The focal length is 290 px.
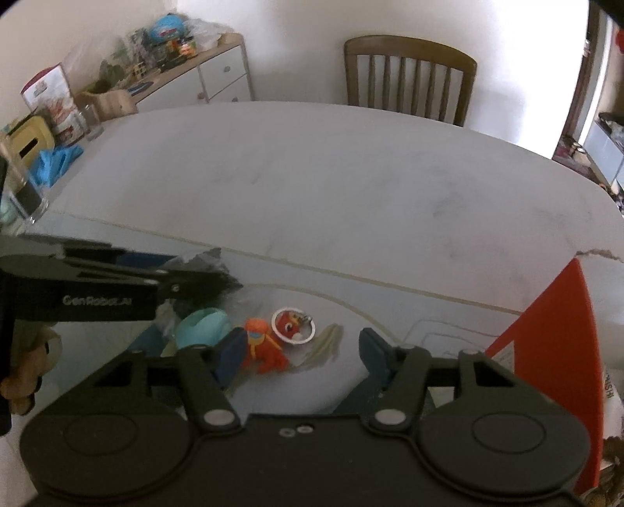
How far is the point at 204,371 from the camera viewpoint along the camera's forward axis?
3.03 inches

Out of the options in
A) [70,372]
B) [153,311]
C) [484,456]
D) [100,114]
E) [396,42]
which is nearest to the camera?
[484,456]

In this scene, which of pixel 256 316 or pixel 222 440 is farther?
pixel 256 316

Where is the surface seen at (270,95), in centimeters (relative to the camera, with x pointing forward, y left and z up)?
(104.9, 14.7, 70.8)

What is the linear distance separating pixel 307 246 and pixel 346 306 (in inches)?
2.48

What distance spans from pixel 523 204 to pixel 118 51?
1.126 m

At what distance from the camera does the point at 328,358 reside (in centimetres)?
18.1

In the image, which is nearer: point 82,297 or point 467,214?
point 82,297

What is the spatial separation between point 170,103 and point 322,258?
2.387 ft

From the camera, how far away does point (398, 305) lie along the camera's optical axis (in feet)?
0.652

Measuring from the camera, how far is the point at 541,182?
0.881ft

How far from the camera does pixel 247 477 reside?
4.0 cm

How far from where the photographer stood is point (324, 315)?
0.200 metres

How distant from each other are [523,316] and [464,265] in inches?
3.90

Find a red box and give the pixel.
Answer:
[553,350]

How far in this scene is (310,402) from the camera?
16.5cm

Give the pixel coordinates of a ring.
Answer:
(274,330)

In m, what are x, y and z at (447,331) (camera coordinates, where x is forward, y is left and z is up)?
(0.182, -0.099, -0.045)

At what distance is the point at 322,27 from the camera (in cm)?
76.0

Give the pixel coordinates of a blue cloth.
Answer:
(58, 163)
